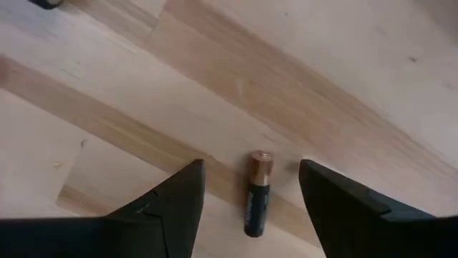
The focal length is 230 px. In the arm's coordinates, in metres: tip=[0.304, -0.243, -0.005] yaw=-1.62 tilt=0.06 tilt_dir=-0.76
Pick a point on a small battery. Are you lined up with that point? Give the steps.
Small battery: at (261, 158)
Where the gripper would land: (255, 169)
Offset right in the picture ≈ 0.003 m
Offset up in the picture ≈ 0.005 m
Picture right, in the arm's axes = (cos(yaw), sin(yaw)) = (cos(-1.62), sin(-1.62)) = (-0.049, -0.999)
Picture up, in the arm's axes = (-sin(yaw), cos(yaw)) = (0.999, -0.049)
Move = offset right × picture right + offset up × picture up = 0.003 × (-0.049, -0.999) + 0.005 × (0.999, -0.049) = (0.005, -0.003) m
Target = tip + move = (0.304, -0.243) + (0.005, -0.003) = (0.309, -0.246) m
Length of the move = √(0.005² + (-0.003)²) = 0.006 m
Lined up (within 0.02 m)? 0.006 < 0.02, so yes
